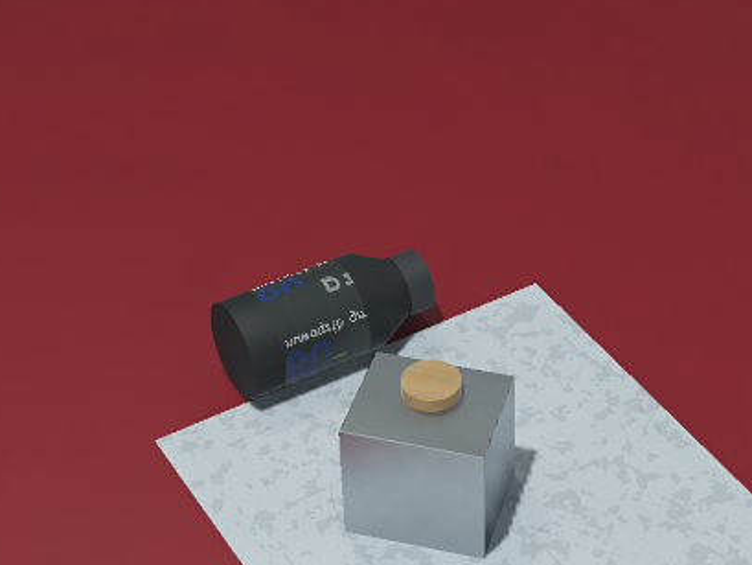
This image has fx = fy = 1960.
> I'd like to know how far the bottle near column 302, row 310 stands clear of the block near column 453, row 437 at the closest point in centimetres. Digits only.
5
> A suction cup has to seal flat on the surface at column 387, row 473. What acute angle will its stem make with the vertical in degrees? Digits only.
90
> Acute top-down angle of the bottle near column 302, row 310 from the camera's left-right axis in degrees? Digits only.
29
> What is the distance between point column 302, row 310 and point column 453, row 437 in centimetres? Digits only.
12
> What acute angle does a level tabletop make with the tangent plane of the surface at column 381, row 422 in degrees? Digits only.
0
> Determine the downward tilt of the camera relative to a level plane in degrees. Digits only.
39
